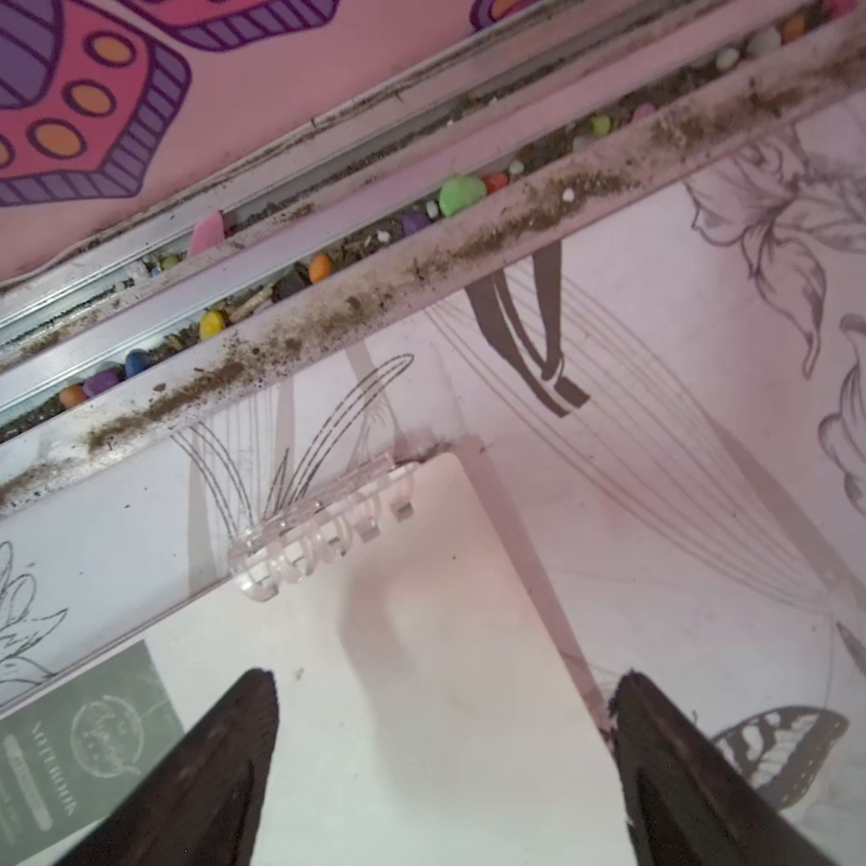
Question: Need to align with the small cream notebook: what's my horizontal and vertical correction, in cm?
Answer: Left: 0.2 centimetres, down: 3.4 centimetres.

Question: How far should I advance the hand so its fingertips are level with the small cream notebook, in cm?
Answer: 1.1 centimetres.

